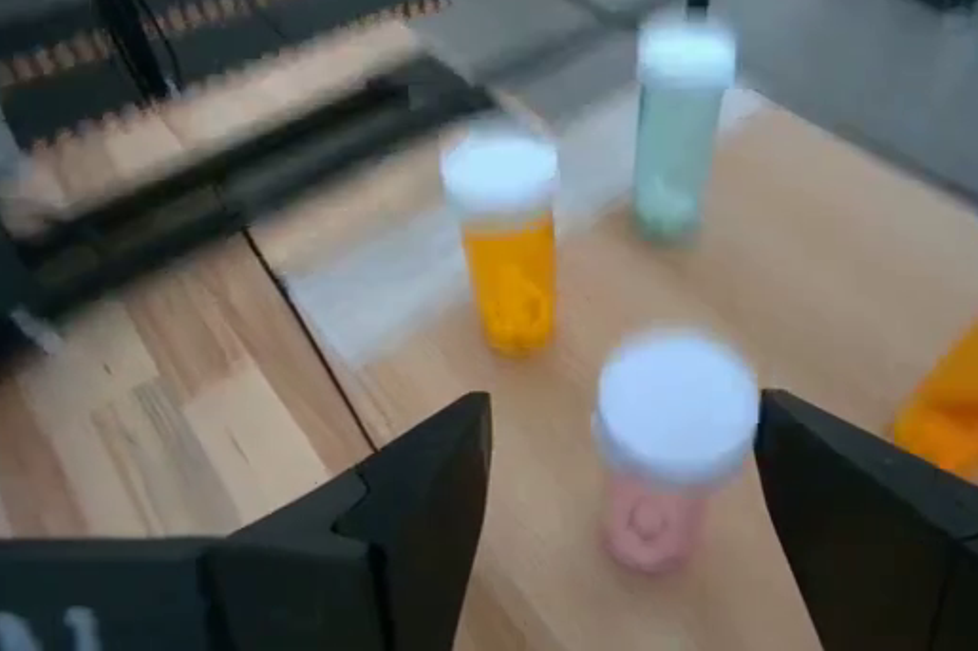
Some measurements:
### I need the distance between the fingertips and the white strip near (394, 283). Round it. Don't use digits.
Eleven centimetres

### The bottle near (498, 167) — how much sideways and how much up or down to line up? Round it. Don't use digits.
Left: three centimetres, then up: four centimetres

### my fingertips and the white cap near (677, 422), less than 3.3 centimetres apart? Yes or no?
Yes

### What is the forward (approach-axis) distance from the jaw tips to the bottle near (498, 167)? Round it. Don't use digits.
Four centimetres

